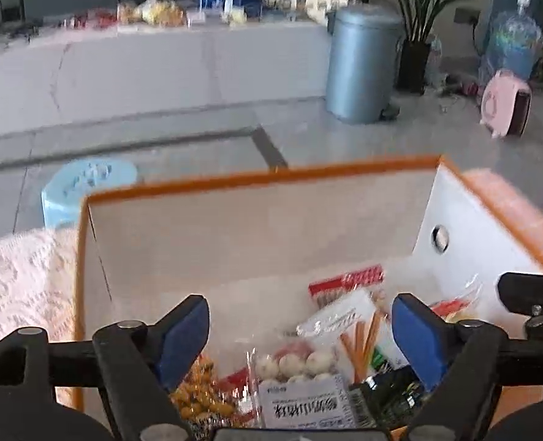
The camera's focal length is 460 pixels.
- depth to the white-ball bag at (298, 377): 0.280m
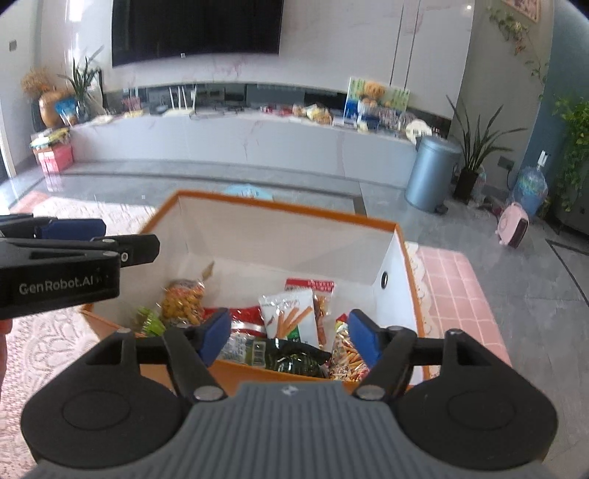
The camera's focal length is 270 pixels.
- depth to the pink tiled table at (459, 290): 0.406m
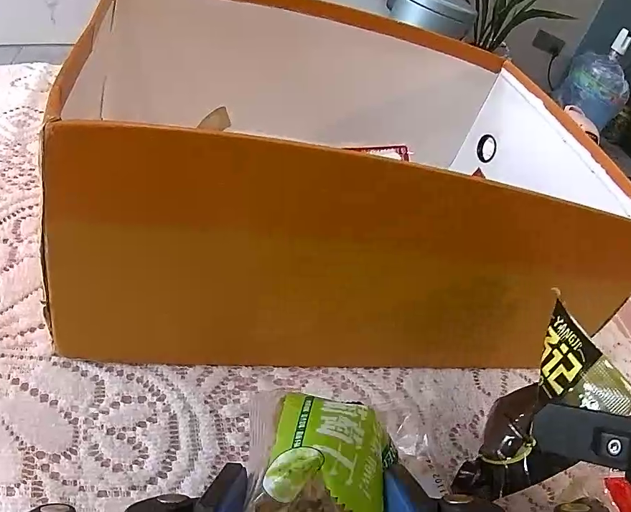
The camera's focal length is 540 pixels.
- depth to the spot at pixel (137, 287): 0.191m
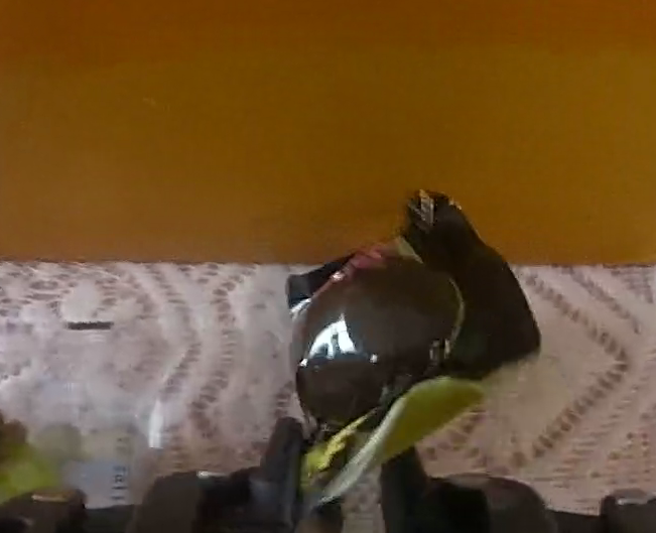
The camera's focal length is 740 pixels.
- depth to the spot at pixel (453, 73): 0.146m
